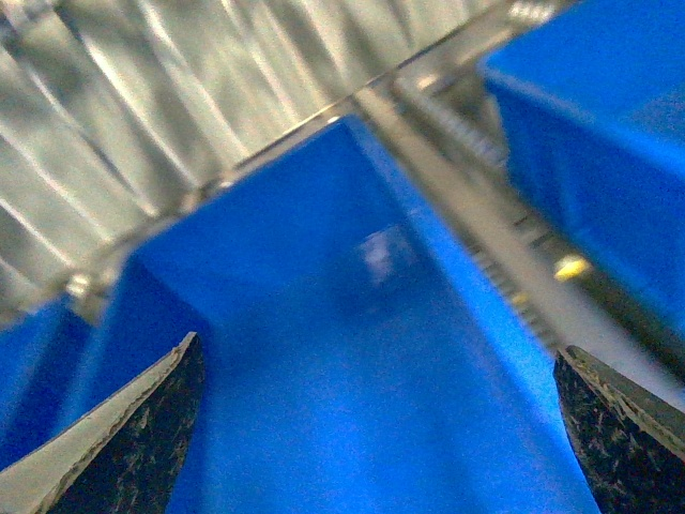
- Tell me the distance between the camera and pixel (608, 375). Give it in m.
- About 0.083 m.
- From the camera, how far is pixel (592, 442)? Give it in m.
- I'd estimate 0.084 m.
- Let me know the depth of pixel (429, 236). Give it in m.
- Roughly 0.337 m from the viewpoint.
- Please compute the straight-line distance between pixel (609, 454) and pixel (608, 375). Give it in m.
- Approximately 0.015 m.
- Say the depth of pixel (657, 448). Give it in m.
- Close to 0.069 m.
- Let me know the depth of pixel (106, 419). Give it in m.
- I'd say 0.070 m.
- What's the distance to pixel (609, 454) from the camera position? Give it in m.
- That's 0.080 m.
